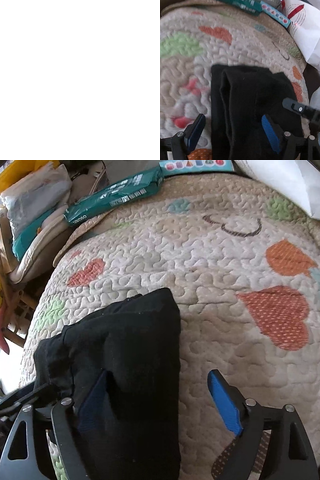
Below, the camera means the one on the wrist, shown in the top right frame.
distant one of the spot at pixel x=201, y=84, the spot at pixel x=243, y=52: spot at pixel x=243, y=52
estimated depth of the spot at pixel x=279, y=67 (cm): 29.9
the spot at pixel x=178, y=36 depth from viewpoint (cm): 15.2
